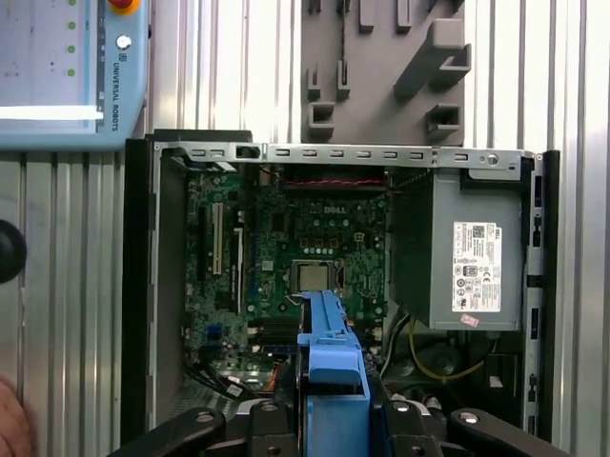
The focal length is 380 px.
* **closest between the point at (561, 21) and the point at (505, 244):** The point at (505, 244).
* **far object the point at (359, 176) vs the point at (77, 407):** The point at (77, 407).
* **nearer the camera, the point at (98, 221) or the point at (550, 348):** The point at (550, 348).
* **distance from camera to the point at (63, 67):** 442 millimeters.
